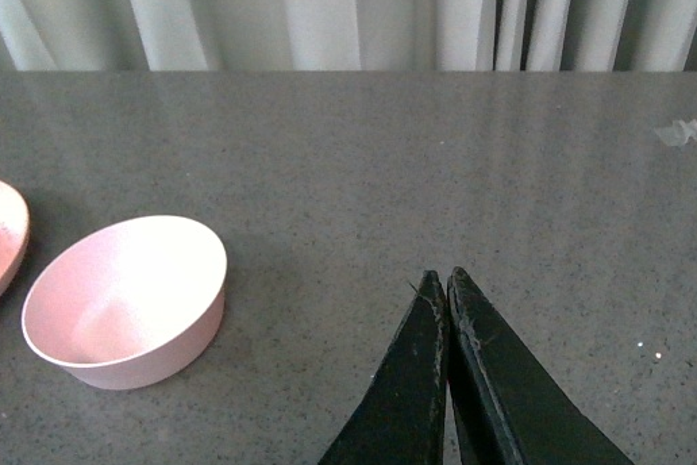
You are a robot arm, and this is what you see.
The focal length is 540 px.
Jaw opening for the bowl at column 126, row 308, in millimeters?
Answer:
118 millimeters
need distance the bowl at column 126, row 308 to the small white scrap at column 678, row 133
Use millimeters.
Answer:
521 millimeters
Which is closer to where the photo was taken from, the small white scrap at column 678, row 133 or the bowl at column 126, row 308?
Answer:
the bowl
